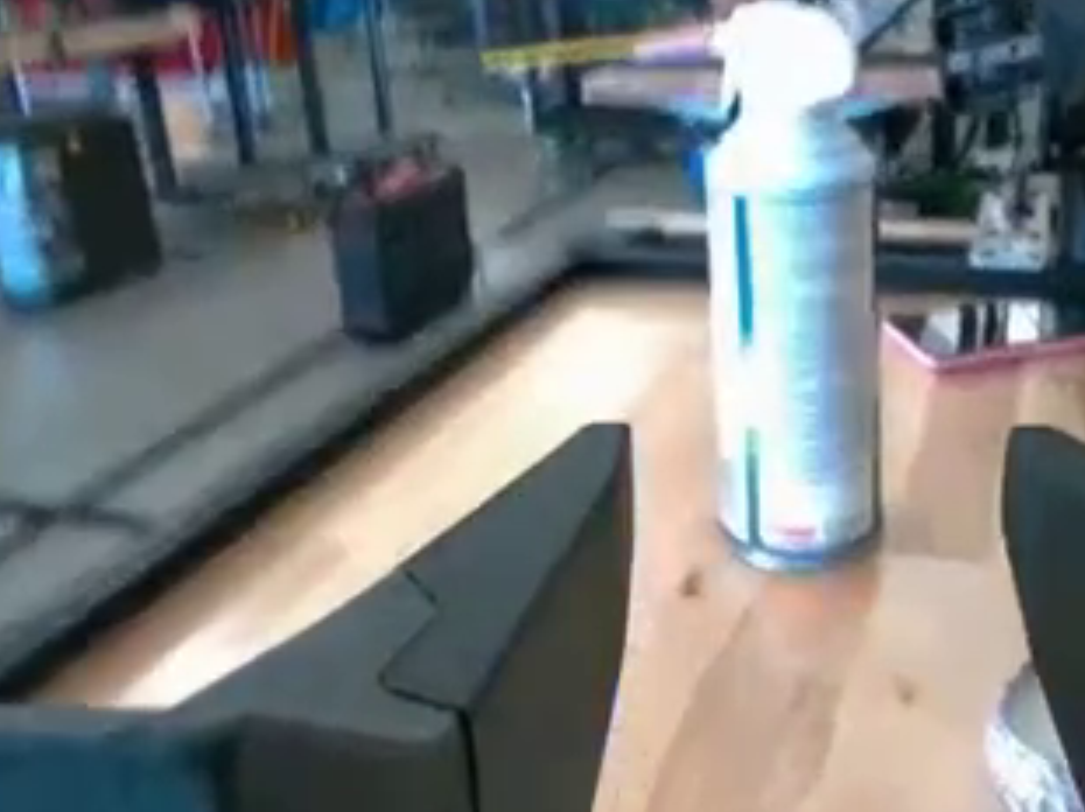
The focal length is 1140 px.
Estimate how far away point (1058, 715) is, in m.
0.09
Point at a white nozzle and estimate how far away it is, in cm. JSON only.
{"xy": [785, 47], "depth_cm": 41.6}
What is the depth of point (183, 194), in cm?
419.9
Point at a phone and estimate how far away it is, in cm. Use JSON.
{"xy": [988, 334], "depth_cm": 69.0}
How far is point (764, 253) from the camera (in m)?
0.42
